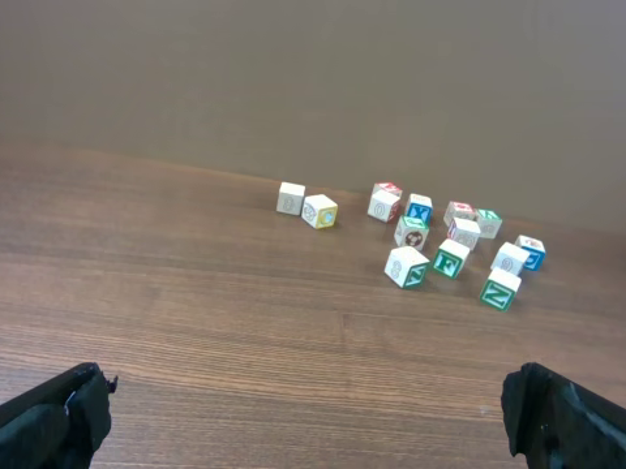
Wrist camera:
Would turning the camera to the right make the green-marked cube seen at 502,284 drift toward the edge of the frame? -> No
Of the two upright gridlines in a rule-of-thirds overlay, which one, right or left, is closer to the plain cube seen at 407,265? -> Right
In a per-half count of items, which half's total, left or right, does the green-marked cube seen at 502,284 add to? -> Right
